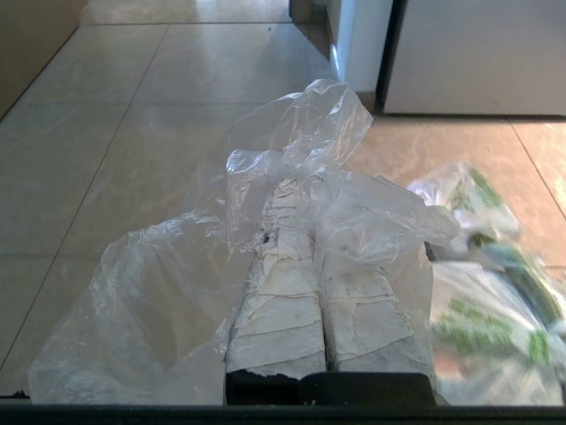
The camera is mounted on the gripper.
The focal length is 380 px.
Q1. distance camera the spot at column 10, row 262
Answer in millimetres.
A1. 852 mm.

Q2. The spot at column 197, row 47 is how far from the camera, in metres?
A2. Close to 1.516 m.

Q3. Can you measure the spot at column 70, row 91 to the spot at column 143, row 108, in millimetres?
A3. My estimate is 305 mm.

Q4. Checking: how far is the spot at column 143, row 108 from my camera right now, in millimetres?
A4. I'd say 1248 mm.

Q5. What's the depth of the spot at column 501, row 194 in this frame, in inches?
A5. 39.0 in from the camera.

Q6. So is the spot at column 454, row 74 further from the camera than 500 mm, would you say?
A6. yes

